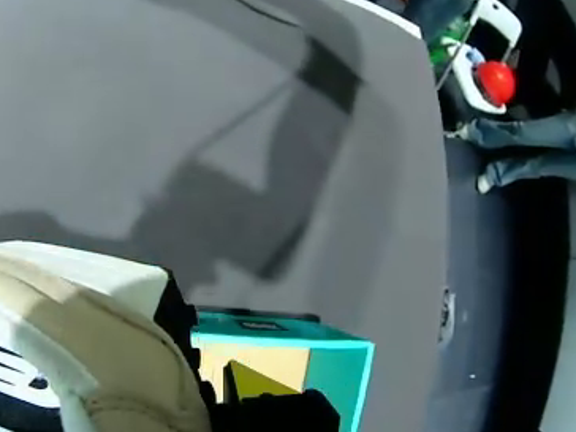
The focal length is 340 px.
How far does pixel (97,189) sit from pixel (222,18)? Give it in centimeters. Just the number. 34.8
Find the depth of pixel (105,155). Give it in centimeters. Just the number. 38.5
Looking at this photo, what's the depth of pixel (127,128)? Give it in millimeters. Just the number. 401
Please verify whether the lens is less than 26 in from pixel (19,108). Yes.
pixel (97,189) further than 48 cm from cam No.
